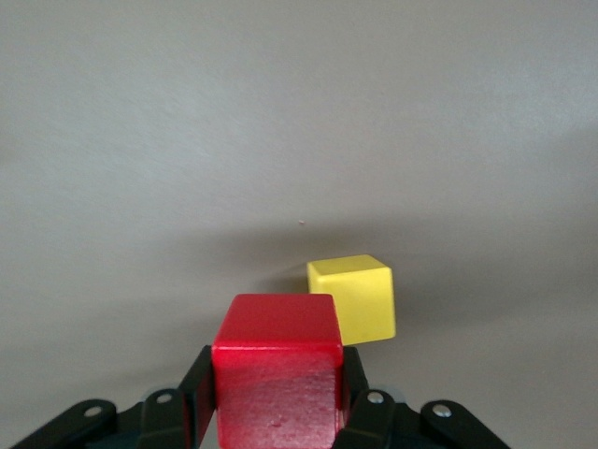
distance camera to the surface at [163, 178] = 25.6 centimeters
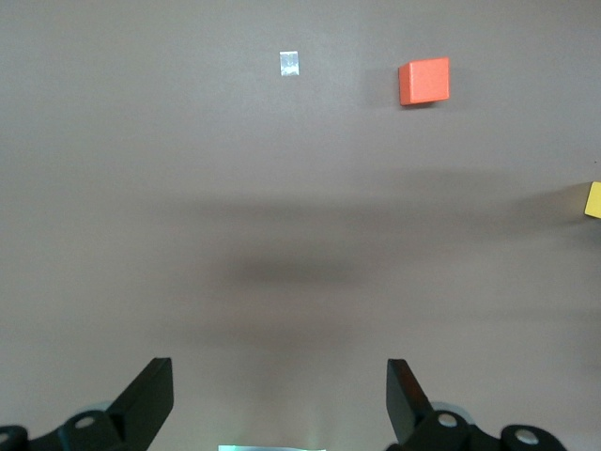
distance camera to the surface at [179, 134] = 50.4 centimeters
